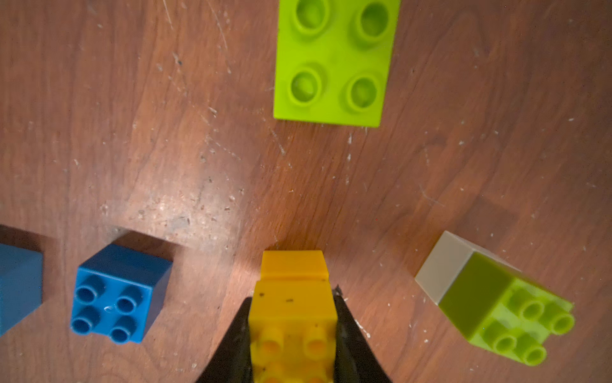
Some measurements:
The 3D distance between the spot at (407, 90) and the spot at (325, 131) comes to 4.1 centimeters.
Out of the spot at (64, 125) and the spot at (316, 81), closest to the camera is the spot at (316, 81).
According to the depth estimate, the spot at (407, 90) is 9.7 centimeters from the camera.
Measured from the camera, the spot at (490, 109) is 10.2 centimeters away.
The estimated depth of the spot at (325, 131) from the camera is 10.0 centimeters.
